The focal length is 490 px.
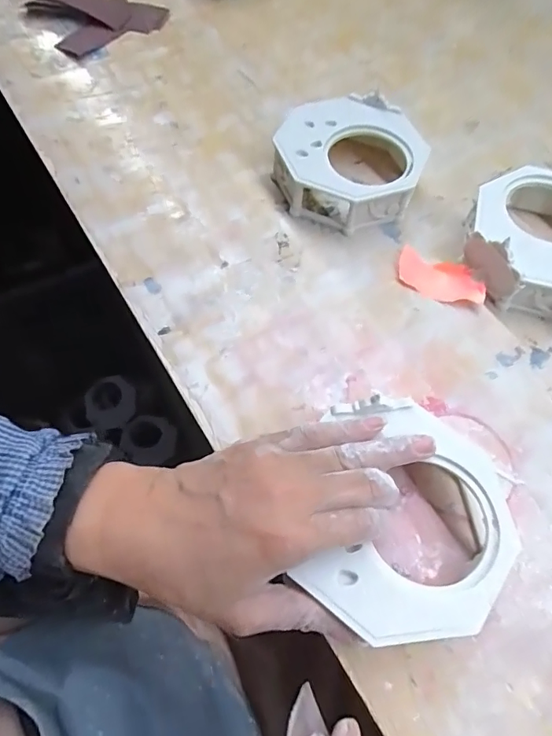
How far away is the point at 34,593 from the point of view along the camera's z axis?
0.24m

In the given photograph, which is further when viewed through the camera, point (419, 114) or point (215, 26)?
point (215, 26)

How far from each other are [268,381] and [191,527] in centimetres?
12.1

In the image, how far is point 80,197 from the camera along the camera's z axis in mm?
393

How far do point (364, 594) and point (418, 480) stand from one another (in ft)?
0.28

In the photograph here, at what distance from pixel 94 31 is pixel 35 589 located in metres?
0.52

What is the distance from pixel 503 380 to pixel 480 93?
338mm

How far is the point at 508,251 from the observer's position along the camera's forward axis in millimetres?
325

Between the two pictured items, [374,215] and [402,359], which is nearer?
[402,359]

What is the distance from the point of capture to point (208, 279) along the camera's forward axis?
357 mm

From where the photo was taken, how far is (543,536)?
11.02 inches

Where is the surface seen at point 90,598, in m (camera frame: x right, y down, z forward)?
(-0.093, 0.116, 0.246)

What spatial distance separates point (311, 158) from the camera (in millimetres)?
377

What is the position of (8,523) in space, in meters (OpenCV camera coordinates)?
(-0.120, 0.070, 0.220)

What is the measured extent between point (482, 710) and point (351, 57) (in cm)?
56.2

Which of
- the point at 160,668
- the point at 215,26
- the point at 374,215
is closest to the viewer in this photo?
the point at 160,668

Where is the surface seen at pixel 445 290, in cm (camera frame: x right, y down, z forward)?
(12.4, -5.7, 35.9)

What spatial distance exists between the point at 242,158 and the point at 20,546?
344mm

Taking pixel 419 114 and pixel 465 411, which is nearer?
pixel 465 411

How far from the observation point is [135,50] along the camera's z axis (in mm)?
479

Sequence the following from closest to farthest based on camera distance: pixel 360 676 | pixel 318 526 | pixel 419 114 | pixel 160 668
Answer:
pixel 318 526 → pixel 360 676 → pixel 160 668 → pixel 419 114

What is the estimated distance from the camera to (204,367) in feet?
1.06

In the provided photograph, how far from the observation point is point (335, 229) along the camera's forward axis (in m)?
0.39
